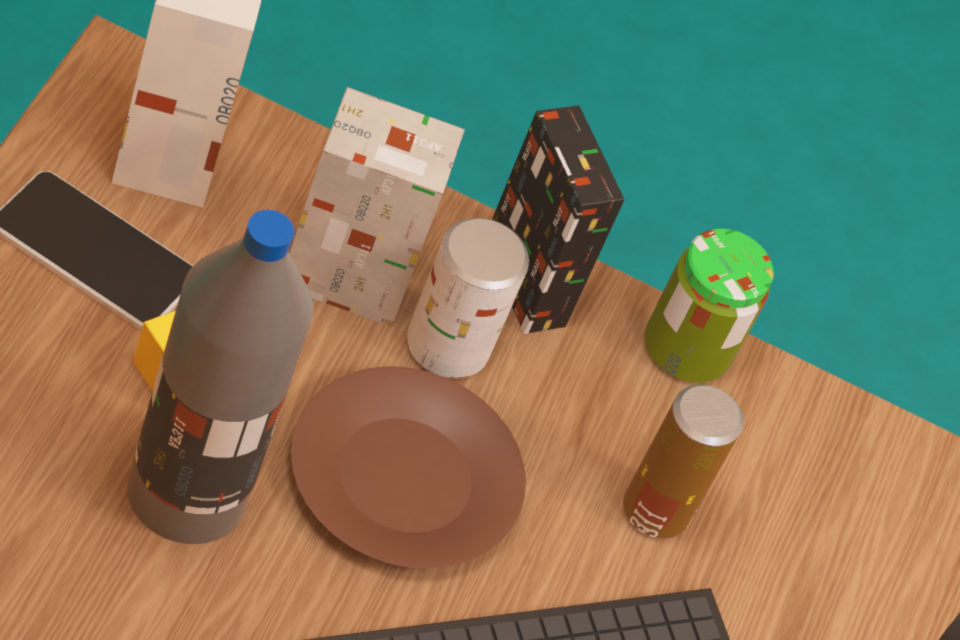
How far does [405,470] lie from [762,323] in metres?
1.29

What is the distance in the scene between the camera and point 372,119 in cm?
214.6

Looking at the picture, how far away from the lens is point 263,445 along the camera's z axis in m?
2.02

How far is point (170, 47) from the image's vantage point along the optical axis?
2137 mm

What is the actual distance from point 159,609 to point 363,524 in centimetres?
16.7

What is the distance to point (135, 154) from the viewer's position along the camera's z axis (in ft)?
7.33

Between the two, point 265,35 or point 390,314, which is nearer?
point 390,314

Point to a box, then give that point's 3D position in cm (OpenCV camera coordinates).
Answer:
(372,204), at (-7.9, -8.4, 214.8)

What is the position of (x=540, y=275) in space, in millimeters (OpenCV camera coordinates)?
(46, -34, 2234)

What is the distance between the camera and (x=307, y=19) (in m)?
3.50

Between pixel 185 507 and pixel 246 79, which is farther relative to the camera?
pixel 246 79

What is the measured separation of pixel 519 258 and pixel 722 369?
0.715 ft

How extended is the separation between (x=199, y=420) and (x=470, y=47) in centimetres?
163.3

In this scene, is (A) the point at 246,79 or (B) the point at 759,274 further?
(A) the point at 246,79

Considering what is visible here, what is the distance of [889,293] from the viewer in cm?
347.8

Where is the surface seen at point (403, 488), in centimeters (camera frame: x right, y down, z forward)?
(-5.6, 12.4, 215.8)

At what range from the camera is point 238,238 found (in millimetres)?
2263

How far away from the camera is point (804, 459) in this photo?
7.460 ft
